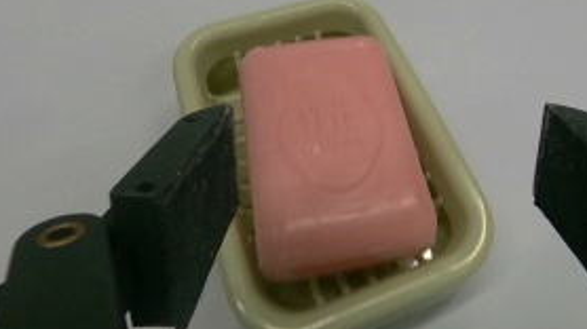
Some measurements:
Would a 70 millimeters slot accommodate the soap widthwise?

Yes.

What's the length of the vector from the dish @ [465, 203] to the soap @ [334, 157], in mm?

Roughly 45 millimeters.

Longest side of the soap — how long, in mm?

Roughly 81 millimeters.

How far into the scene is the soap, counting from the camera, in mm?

Roughly 143 millimeters.

